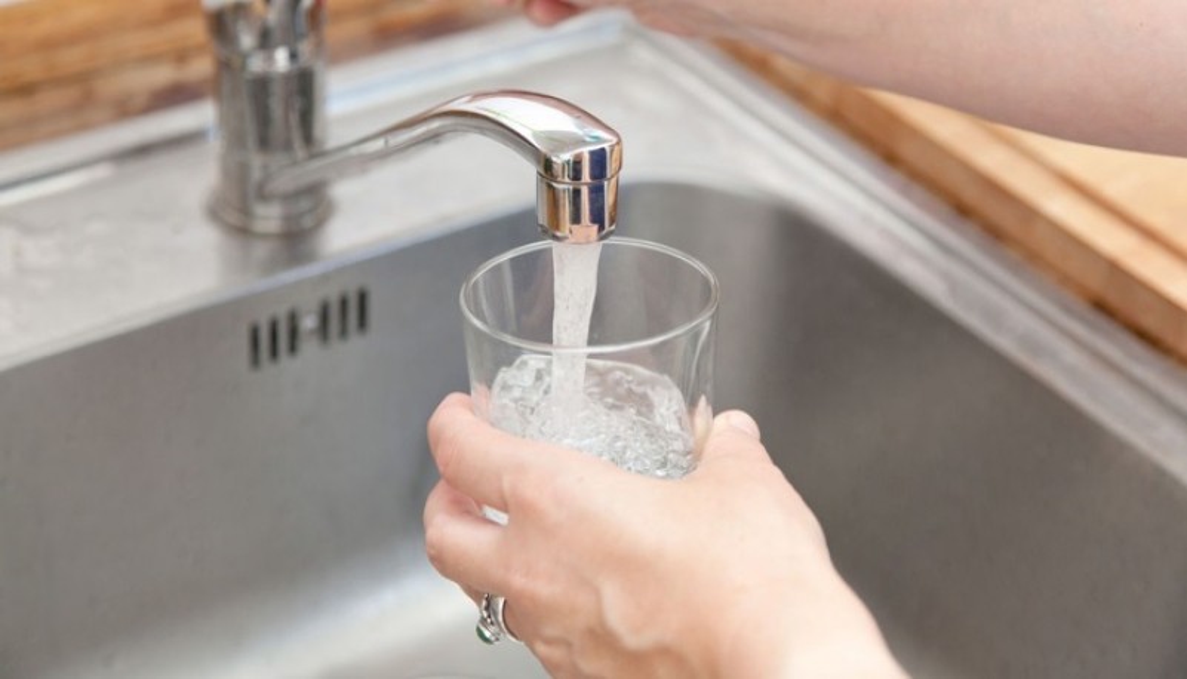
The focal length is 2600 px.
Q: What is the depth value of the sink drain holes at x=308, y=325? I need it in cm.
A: 107.5
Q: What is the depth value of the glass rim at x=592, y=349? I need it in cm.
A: 80.0
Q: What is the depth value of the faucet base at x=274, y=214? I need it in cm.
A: 107.5
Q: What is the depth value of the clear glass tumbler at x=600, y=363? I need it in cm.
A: 81.6
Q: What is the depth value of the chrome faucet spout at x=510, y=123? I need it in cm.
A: 86.8
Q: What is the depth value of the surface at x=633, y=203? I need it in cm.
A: 115.5
